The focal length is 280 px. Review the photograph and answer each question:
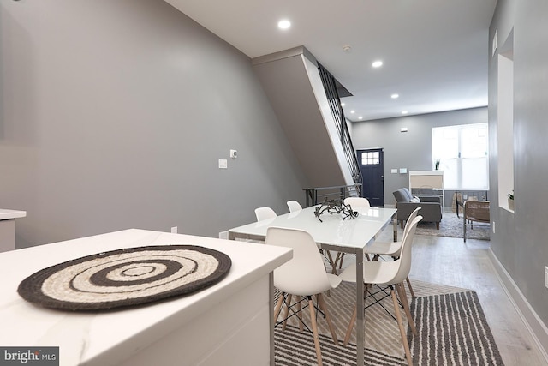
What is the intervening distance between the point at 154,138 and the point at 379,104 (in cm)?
610

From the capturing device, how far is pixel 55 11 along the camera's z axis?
214 cm

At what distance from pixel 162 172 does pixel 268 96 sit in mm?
2499

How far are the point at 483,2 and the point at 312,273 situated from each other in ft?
11.7

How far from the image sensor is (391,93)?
6.33 m

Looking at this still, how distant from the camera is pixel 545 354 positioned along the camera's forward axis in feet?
5.49

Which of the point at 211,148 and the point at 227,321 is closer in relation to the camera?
the point at 227,321

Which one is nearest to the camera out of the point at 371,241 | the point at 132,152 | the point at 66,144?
the point at 371,241

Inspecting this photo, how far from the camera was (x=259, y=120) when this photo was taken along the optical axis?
14.9ft

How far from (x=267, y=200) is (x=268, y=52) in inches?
90.6

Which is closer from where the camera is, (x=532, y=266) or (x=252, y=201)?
(x=532, y=266)

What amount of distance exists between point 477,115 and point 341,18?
6650mm

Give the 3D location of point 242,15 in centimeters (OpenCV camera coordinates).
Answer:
(-37, -196, 328)

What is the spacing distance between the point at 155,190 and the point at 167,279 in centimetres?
255

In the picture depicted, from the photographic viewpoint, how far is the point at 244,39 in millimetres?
3834

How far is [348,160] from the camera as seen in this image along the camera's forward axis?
19.8 ft

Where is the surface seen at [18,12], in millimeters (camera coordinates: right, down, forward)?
(-1784, -1189, 1955)

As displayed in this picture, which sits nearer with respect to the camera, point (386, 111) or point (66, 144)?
point (66, 144)

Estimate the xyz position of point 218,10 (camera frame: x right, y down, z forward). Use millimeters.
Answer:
(-627, -1955, 3182)

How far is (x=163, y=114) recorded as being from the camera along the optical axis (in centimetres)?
298

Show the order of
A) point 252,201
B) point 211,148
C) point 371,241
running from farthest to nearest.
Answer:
point 252,201, point 211,148, point 371,241

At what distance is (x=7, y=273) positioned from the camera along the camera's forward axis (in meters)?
0.62

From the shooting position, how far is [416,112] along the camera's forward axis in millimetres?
8359
